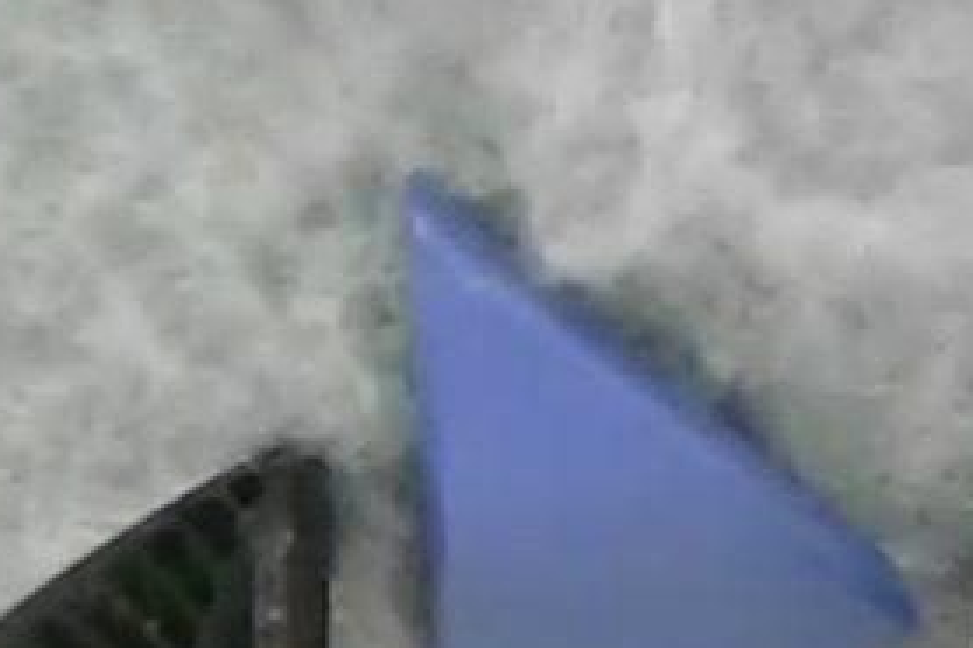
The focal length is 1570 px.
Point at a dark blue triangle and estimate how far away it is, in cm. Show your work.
Pixel: (628, 579)
Opposite edges: (426, 569), (866, 534)
Apparent size = sqrt((866 - 426)^2 + (569 - 534)^2) = 441 px
Real size: about 3.0 cm
Depth = focal length * real size / apparent size = 1570 * 3.0 / 441 = 10.7 cm
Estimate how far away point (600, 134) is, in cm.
10.2
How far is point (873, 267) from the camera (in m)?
0.10
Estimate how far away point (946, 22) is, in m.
0.10
